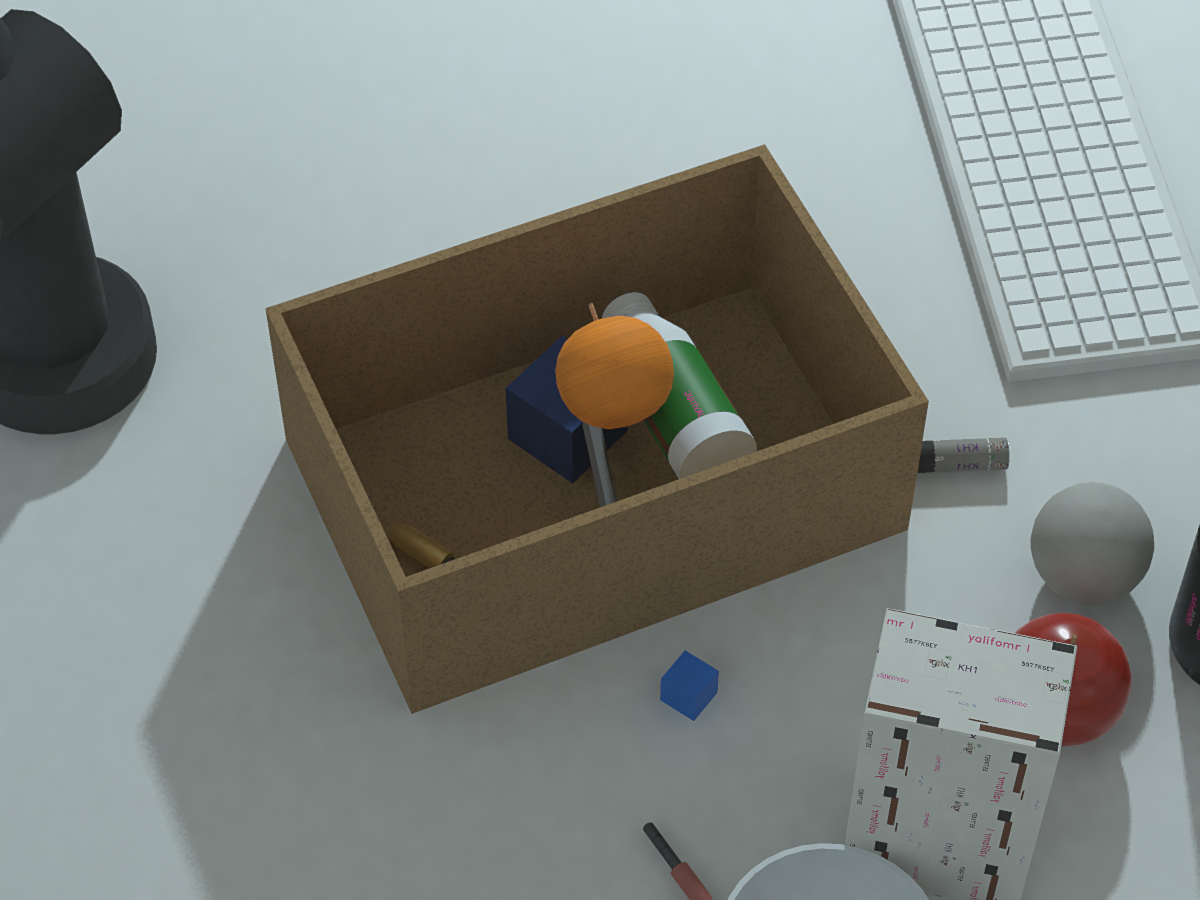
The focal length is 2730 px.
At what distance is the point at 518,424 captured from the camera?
1553 mm

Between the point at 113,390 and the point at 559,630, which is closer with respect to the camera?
the point at 559,630

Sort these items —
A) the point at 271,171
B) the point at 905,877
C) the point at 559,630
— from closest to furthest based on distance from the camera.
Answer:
the point at 905,877, the point at 559,630, the point at 271,171

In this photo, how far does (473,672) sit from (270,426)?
21.7cm

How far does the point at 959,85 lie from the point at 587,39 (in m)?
0.24

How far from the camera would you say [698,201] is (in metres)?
1.56

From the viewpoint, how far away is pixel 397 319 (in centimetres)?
152.5

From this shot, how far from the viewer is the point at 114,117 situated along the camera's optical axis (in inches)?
57.36

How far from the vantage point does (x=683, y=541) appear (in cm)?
144.9

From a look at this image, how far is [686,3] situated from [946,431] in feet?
1.24

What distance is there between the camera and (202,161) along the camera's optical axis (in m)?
1.71

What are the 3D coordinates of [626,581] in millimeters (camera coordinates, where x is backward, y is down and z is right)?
(-1456, 70, 14)

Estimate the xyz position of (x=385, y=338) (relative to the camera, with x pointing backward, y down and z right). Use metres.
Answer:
(-1.533, -0.063, -0.120)

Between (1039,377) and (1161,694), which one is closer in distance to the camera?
(1161,694)

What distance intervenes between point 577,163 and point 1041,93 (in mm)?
295

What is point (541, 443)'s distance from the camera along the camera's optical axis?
154.9cm

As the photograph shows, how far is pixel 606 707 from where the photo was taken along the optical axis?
147.1cm

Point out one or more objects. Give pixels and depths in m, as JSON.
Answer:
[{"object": "keyboard", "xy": [1055, 185], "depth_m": 1.671}, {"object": "battery", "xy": [964, 455], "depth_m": 1.550}]
